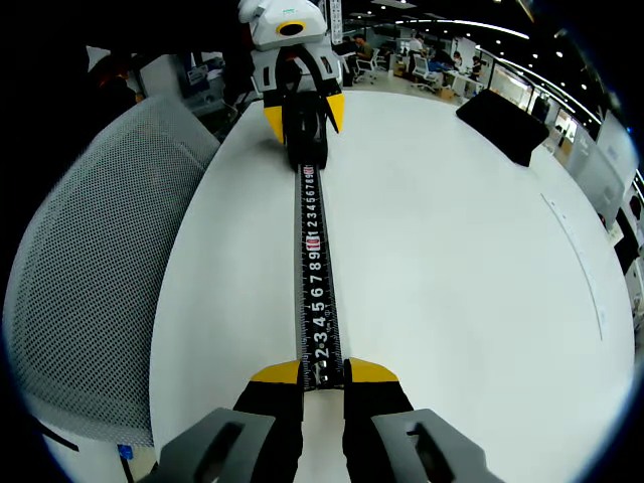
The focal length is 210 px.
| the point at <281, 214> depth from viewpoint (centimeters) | 19.2 |
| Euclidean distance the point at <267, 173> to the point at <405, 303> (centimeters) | 19.7 |
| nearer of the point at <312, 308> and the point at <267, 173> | point at <312, 308> |
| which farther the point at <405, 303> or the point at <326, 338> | point at <405, 303> |
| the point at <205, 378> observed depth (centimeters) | 11.7 |
